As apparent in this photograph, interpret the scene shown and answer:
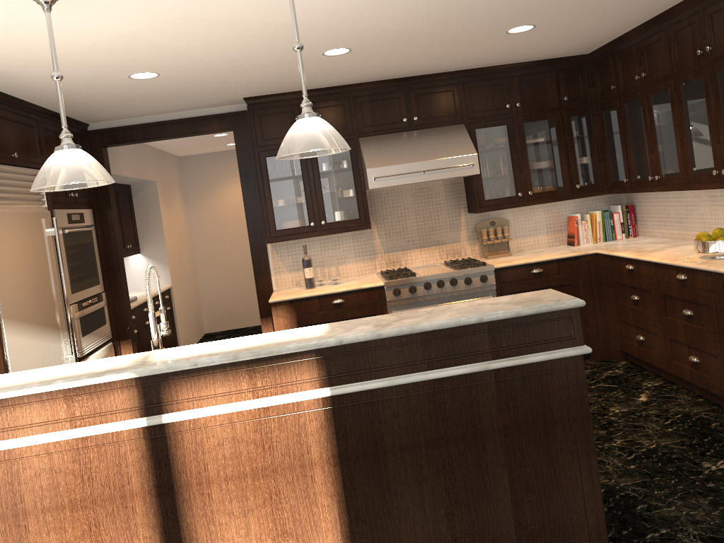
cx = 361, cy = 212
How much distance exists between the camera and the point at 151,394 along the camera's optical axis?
7.58ft

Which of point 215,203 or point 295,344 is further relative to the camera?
point 215,203

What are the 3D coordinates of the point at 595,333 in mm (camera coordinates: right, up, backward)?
(1954, -1011, -5219)

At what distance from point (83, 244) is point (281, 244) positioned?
1.63 meters

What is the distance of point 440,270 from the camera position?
5299 mm

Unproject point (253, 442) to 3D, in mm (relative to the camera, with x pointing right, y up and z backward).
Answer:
(-407, -864, -2340)

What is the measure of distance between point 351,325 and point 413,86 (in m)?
3.30

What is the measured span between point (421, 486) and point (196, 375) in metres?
0.95

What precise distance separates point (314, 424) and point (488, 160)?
3592 millimetres

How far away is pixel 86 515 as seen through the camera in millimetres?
2296

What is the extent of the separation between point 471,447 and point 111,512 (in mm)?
1365

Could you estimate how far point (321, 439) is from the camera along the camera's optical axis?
2.36m

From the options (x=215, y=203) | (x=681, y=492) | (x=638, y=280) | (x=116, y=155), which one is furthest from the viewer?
(x=215, y=203)

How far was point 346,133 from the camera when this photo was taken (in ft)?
17.6

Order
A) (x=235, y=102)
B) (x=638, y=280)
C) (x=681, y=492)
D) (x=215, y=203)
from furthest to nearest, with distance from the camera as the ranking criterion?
(x=215, y=203)
(x=235, y=102)
(x=638, y=280)
(x=681, y=492)

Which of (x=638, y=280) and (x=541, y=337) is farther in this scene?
(x=638, y=280)

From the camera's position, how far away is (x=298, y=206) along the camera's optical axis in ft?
17.5

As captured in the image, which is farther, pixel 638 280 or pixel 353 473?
pixel 638 280

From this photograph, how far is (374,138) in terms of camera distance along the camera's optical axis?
536cm

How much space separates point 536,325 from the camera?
7.94 feet

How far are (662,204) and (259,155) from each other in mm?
3419

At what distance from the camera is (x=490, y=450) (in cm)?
241

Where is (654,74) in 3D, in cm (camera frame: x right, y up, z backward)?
(214, 101, -457)
